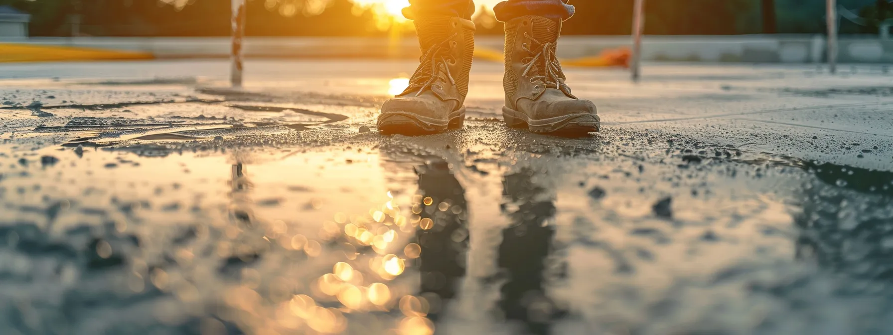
Measured across, the work boot @ (541, 82) comes to 0.12 meters.
The segment joining the work boot @ (541, 82) and the boot sole @ (553, 123) has a length of 0.15 meters.
Edge to edge, the tan leather work boot @ (434, 81) spans 0.11 meters.
